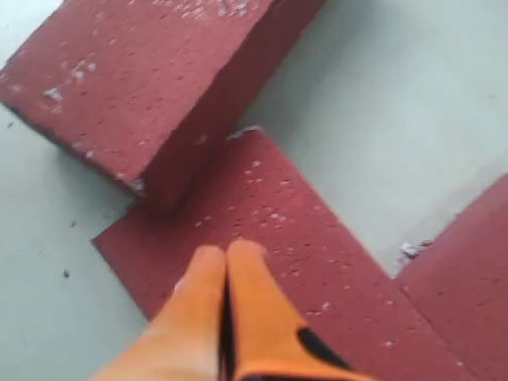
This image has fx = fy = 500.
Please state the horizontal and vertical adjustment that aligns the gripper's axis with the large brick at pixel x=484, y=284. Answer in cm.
Move the gripper 14.0 cm right and 9.4 cm down.
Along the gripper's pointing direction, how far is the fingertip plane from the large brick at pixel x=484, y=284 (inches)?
The large brick at pixel x=484, y=284: 5.1 in.
